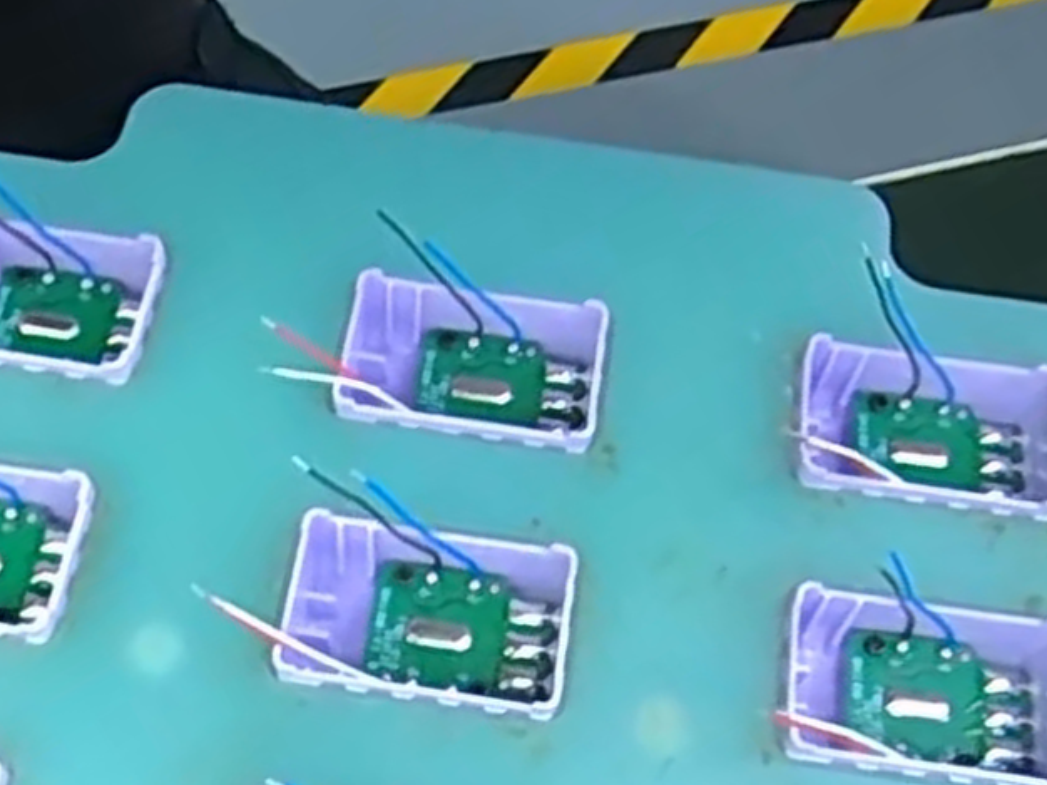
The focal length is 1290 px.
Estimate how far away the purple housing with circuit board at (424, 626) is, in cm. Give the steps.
Opposite edges: (285, 592), (569, 634)
True size ≈ 3.2 cm
Size in pixels = √((569 − 285)² + (634 − 592)²) = 287 px
Depth = focal length × true size / size in pixels = 1290 × 3.2 / 287 = 14.4 cm
